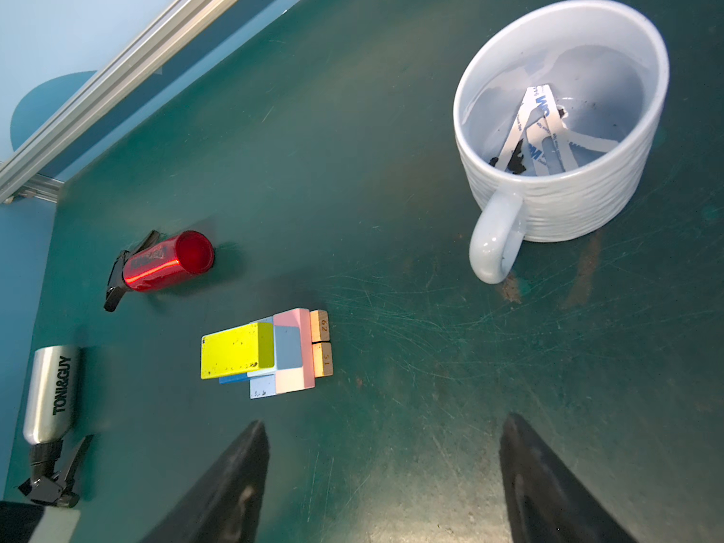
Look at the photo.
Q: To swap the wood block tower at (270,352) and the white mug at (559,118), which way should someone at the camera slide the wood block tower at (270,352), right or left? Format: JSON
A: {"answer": "right"}
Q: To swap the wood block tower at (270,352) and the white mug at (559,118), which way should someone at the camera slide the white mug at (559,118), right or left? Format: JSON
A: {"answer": "left"}
